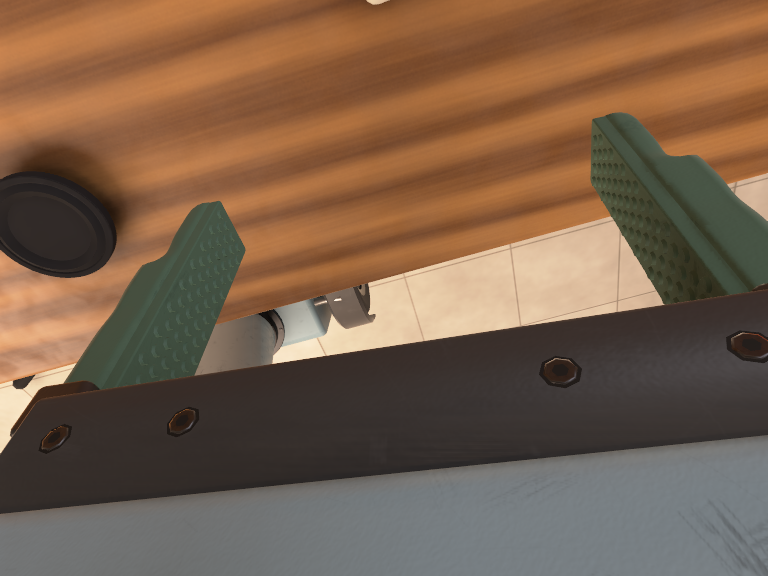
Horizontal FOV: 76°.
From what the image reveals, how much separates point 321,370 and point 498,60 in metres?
0.36

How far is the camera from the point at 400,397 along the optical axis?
0.203 feet

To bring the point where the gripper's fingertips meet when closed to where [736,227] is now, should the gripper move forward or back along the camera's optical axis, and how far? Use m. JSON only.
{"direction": "back", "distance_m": 0.062}

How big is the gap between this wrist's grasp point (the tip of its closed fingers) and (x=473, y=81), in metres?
0.27

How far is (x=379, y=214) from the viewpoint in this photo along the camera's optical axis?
1.438 feet

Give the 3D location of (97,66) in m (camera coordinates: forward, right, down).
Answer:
(0.345, -0.202, -0.156)

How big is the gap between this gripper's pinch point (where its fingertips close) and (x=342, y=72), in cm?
25.2

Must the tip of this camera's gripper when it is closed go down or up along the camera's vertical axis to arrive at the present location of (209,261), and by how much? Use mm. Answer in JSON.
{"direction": "down", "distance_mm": 22}

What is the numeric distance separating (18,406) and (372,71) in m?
1.83

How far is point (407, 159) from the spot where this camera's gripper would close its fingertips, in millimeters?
271

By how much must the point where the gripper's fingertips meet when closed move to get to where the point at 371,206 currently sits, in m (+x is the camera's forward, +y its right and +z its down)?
(0.283, -0.016, -0.042)

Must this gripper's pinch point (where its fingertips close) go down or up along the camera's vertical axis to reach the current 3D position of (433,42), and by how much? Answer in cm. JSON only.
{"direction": "up", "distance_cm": 14.9}

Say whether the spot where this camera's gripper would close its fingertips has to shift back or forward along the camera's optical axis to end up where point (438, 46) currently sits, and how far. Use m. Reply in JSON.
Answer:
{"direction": "forward", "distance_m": 0.209}

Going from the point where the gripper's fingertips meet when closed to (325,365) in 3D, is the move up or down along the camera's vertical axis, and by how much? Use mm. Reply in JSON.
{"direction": "down", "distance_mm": 41}

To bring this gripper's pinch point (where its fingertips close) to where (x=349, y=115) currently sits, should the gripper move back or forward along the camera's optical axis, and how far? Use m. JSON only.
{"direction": "forward", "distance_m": 0.233}

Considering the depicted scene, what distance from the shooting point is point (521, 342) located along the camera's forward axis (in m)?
0.06

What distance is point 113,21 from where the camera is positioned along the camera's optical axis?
33.0cm

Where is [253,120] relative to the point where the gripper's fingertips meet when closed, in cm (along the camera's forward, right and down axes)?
(22.8, -10.6, -9.9)

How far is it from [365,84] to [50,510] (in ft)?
1.18

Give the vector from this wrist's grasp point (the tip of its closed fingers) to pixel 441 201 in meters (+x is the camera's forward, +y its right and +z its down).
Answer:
(0.287, 0.046, -0.047)
